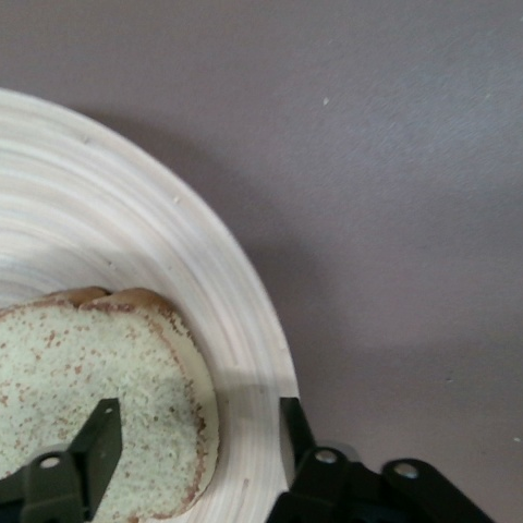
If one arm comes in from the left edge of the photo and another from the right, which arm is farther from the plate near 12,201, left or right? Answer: Right
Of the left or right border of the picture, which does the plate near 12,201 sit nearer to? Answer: Left
